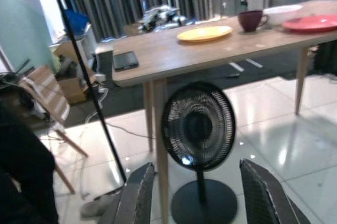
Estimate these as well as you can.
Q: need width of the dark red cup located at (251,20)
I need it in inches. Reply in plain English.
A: For the dark red cup located at (251,20), the width is 2.5 inches.
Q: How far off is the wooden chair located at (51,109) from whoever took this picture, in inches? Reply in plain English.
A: From the lens, the wooden chair located at (51,109) is about 43.8 inches away.
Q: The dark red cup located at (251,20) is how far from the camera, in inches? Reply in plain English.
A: The dark red cup located at (251,20) lies at roughly 33.4 inches from the camera.
